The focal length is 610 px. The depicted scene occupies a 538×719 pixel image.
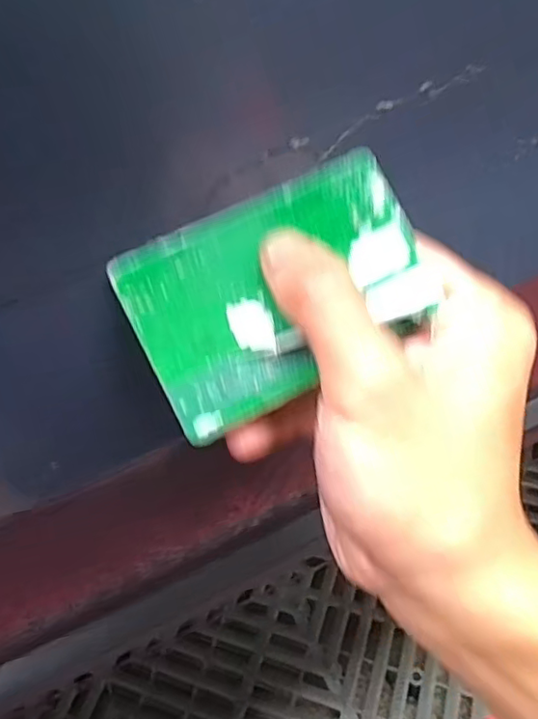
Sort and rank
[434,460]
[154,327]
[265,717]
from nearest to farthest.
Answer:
[434,460] → [154,327] → [265,717]

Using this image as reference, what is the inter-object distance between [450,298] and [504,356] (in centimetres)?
2.3

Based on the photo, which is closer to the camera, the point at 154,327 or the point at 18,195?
the point at 154,327

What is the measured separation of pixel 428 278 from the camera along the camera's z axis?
0.179 metres

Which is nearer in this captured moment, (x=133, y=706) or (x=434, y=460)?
(x=434, y=460)

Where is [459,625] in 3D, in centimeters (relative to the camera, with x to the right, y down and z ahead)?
(5.0, 6.9, 15.8)

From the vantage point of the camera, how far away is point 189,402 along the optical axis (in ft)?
0.556

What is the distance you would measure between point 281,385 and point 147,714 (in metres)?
0.712

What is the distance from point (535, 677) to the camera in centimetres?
16.2

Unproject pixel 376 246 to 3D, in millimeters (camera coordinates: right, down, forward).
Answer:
(32, -34, 181)

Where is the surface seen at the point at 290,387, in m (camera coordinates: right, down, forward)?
(0.006, 0.008, 0.175)

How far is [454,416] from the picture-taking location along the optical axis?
15.5cm

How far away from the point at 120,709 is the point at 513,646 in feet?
2.355

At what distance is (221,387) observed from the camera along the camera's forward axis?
6.78 inches

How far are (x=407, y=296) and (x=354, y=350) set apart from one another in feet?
0.116

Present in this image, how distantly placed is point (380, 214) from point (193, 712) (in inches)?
28.79

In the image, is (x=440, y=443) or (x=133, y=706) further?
(x=133, y=706)

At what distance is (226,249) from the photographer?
0.574 feet

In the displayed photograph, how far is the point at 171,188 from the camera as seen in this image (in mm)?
692

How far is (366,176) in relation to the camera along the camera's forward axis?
18.0cm

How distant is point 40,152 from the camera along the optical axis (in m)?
0.617

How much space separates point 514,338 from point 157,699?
0.736m

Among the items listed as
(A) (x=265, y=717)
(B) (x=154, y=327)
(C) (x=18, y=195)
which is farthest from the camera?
(A) (x=265, y=717)
